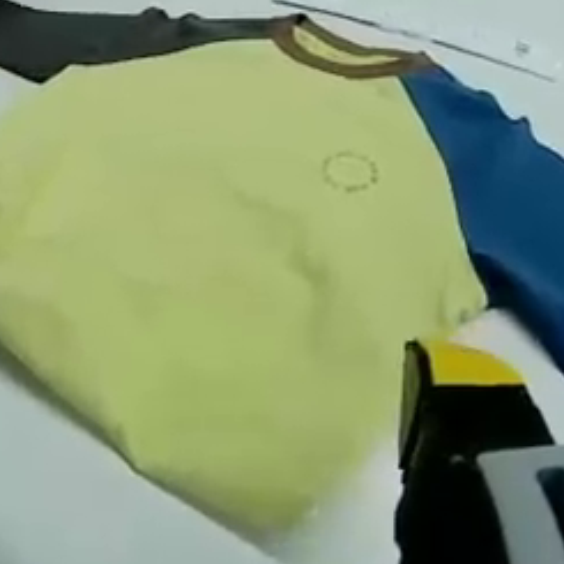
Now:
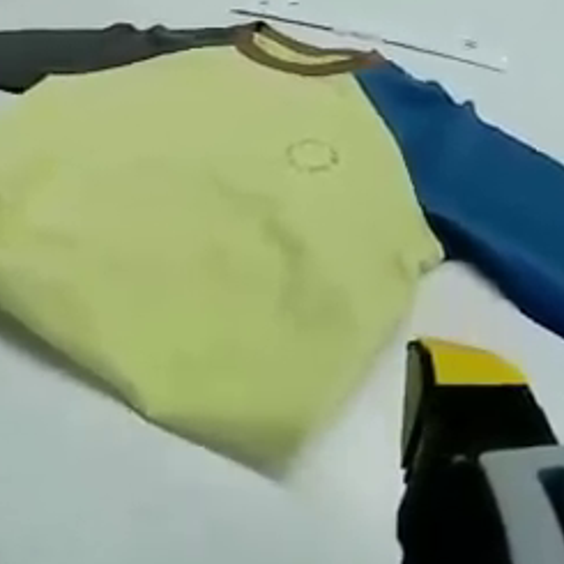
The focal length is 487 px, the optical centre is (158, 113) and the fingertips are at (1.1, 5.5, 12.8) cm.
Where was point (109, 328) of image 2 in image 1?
[104, 359]
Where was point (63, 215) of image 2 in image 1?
[71, 226]
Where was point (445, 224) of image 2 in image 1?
[488, 262]
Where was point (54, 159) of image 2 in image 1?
[66, 162]
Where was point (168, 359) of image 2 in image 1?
[164, 400]
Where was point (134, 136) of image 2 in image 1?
[155, 140]
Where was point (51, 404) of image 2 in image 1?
[36, 439]
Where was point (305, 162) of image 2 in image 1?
[341, 178]
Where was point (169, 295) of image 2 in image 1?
[173, 330]
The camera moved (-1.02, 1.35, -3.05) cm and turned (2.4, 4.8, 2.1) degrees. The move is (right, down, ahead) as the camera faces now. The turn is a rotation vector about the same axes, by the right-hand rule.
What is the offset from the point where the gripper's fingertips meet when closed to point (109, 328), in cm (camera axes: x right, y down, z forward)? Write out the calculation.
Same point in image 1: (104, 359)
Lens distortion: too large to triangulate
Estimated depth ≈ 21.0 cm
Right of the camera ≈ -2.3 cm
Down from the camera ≈ 10.0 cm
From the fingertips = (right, down, depth) − fingertips = (-2.3, 10.0, 21.0) − (1.1, 5.5, 12.8) = (-3.4, 4.5, 8.2) cm
Is that point where the fingertips would close? no
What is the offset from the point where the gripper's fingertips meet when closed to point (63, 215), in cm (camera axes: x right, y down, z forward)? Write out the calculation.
Same point in image 1: (71, 226)
Lens distortion: small
With the camera's turn undone = (71, 226) rotated by (-2.4, -4.8, -2.1) degrees = (32, 254)
Parallax in y = 254 − 215 = 39 px
Pixels from centre = 254 − 113 = 141 px
Depth = (focal length × move down − pixels from centre × move ahead) / parallax = (487 × 1.35 − 141 × (-3.05)) / 39 = (657.45 − (-430.05)) / 39 = 1087.5 / 39 = 27.9 cm
Right of the camera ≈ -5.6 cm
Down from the camera ≈ 6.0 cm
From the fingertips = (right, down, depth) − fingertips = (-5.6, 6.0, 27.9) − (1.1, 5.5, 12.8) = (-6.7, 0.5, 15.1) cm
Is that point where the fingertips would close? no
